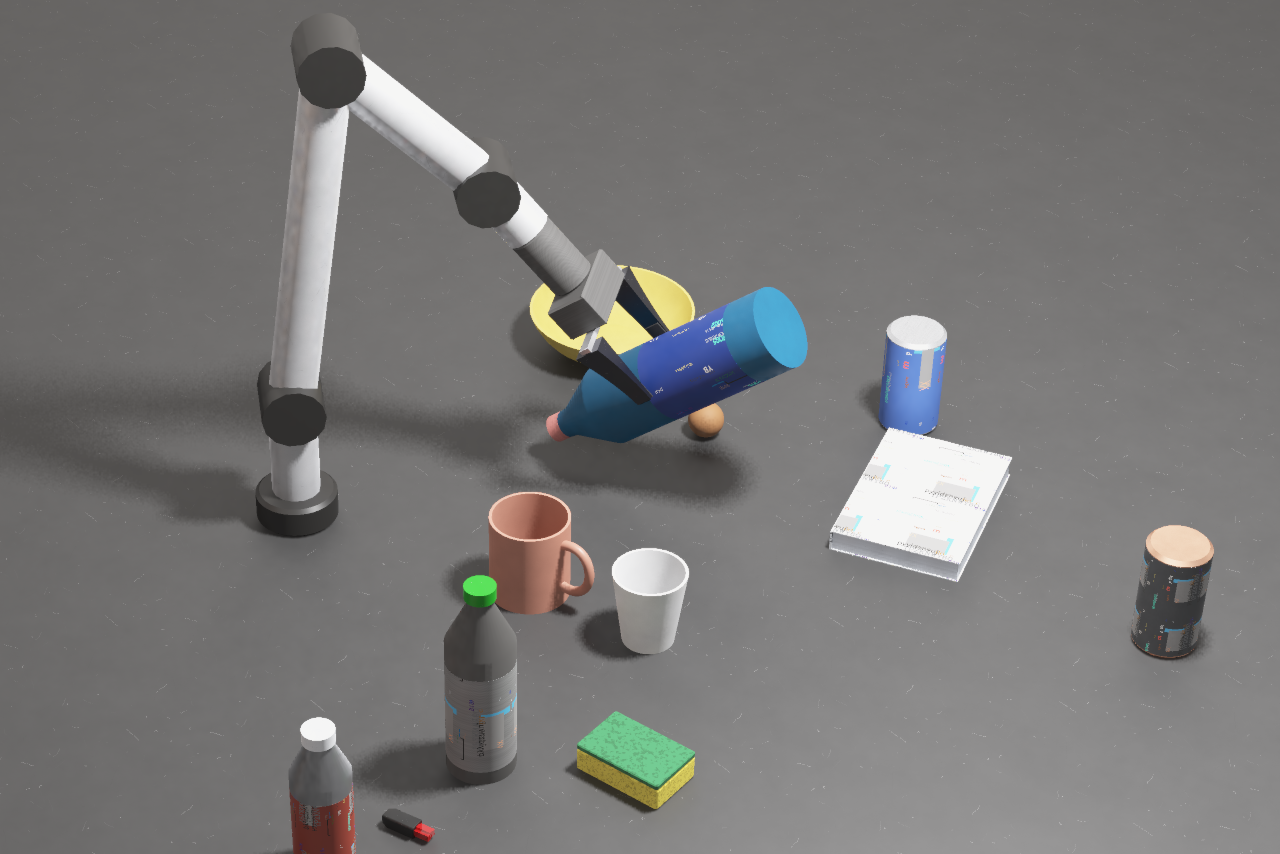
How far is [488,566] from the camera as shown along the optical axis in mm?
2811

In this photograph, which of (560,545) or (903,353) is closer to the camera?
(560,545)

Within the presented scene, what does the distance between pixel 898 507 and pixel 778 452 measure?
0.177 meters

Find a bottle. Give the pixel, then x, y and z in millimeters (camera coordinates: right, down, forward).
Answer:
(480, 688), at (-145, 237, 2474)

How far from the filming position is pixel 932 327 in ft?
9.776

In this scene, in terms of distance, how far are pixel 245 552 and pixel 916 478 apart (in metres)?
0.713

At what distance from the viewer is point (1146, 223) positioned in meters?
3.414

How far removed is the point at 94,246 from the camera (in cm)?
330.2

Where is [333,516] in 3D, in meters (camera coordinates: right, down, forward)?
(-0.321, 0.094, 2.856)

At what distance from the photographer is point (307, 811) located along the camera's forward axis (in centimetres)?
237.8

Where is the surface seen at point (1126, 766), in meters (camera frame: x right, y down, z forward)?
(0.461, 0.322, 2.586)

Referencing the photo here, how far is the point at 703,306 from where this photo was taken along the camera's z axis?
3.229 meters

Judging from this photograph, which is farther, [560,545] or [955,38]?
[955,38]

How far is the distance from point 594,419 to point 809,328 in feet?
1.394

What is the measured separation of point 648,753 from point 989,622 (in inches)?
16.66

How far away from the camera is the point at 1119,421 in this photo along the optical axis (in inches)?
120.33

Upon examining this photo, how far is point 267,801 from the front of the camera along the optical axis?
2515 millimetres

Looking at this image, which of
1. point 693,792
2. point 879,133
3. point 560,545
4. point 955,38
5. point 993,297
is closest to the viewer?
point 693,792
